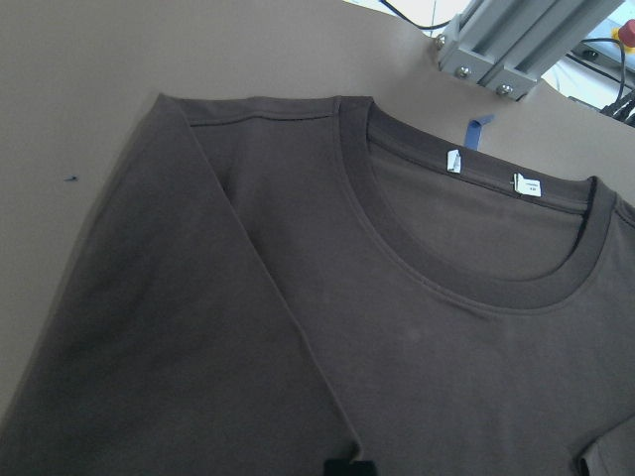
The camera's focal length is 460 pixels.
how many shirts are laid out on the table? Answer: there's one shirt on the table.
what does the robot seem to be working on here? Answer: it looks like it's handling a t-shirt on a table, probably to fold or flatten it.
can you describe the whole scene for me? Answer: a dark grey t-shirt with a round neck is spread out on a plain tan or greyish table, with small white tags inside the neckline. behind it there's a silvery metal post bolted near the table's edge, a little strip of blue tape, and some dark cables. the far background is bright, with something red at the top right.
Check if the spot at pixel (513, 226) is closer to camera than the spot at pixel (160, 112). (yes/no) Answer: no
Does the spot at pixel (119, 352) appear deeper in the image than the collar seen at (446, 278)? (yes/no) Answer: no
Can you tell how far the aluminium post seen at (516, 41) is from the camera in cm? Reply in plain English. Answer: The camera's distance to the aluminium post seen at (516, 41) comes out to 28.2 cm.
